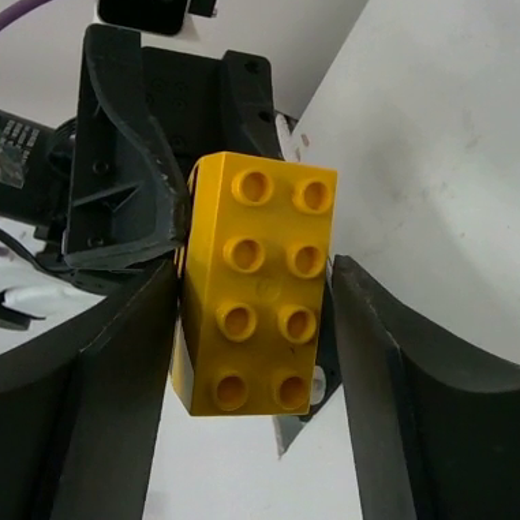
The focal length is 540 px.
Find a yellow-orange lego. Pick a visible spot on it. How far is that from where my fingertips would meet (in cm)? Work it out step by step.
Where the fingertips would meet: at (255, 268), depth: about 14.9 cm
Yellow-orange lego: at (251, 262), depth: about 13.2 cm
Ahead = object depth - fingertip depth = 13.2 - 14.9 = -1.7 cm
Right of the fingertips: about 0.0 cm
Down from the fingertips: about -0.4 cm
Distance = sqrt(ahead^2 + right^2 + down^2) = sqrt((-1.7)^2 + 0.0^2 + (-0.4)^2) = 1.7 cm
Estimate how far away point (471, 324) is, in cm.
30.6
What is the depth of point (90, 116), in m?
0.22
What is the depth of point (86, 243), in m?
0.21
